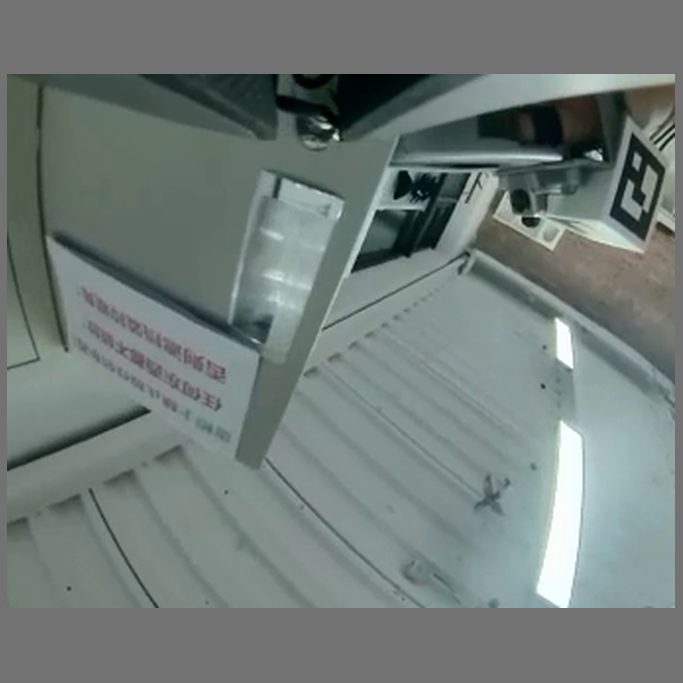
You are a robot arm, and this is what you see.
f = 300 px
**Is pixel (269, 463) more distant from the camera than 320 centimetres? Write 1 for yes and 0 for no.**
0

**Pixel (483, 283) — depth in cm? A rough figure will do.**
From the viewpoint of this photo, pixel (483, 283) is 461 centimetres away.

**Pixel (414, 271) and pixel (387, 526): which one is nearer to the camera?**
Of pixel (414, 271) and pixel (387, 526), the shallower in depth is pixel (387, 526).

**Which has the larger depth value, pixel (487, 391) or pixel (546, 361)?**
Comparing how far pixel (487, 391) and pixel (546, 361) are from the camera, the farther is pixel (546, 361).

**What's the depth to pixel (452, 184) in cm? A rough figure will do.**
From the lens, pixel (452, 184) is about 316 centimetres away.

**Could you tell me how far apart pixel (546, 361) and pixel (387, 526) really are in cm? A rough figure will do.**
In the real scene, pixel (546, 361) and pixel (387, 526) are separated by 298 centimetres, point to point.

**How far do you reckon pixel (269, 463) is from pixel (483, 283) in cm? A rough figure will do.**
distance from pixel (269, 463) to pixel (483, 283) is roughly 445 centimetres

